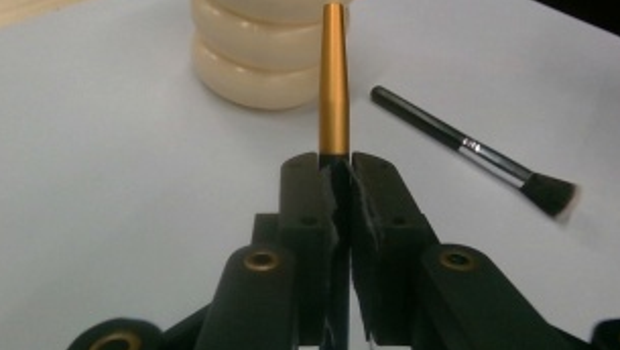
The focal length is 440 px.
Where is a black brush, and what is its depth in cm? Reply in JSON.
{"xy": [553, 194], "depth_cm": 27.0}
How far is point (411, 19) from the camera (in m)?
0.416
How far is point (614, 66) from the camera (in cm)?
42.0
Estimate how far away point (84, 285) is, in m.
0.198
